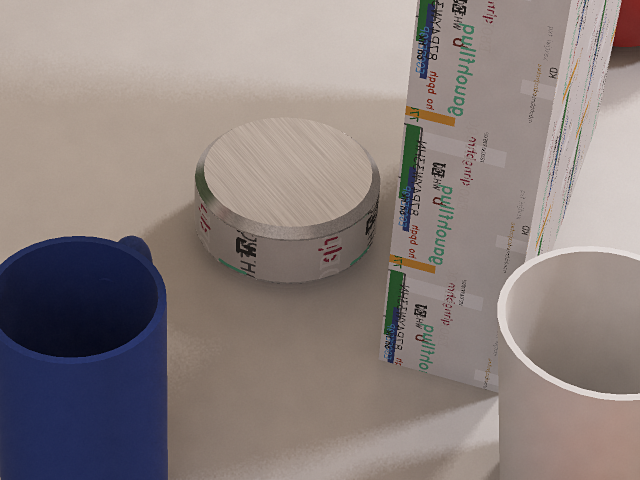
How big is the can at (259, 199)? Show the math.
True size ≈ 8.3 cm
Edges: (195, 198), (378, 203)
Size in pixels = sqrt((378 - 195)^2 + (203 - 198)^2) = 183 px
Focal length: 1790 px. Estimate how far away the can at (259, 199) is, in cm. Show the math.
Depth = focal length * true size / size in pixels = 1790 * 8.3 / 183 = 81.2 cm
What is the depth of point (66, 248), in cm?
66.7
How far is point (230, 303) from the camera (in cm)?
80.3
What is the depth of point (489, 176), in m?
0.695
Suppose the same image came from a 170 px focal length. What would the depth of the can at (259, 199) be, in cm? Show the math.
Depth = focal length * true size / size in pixels = 170 * 8.3 / 183 = 7.7 cm
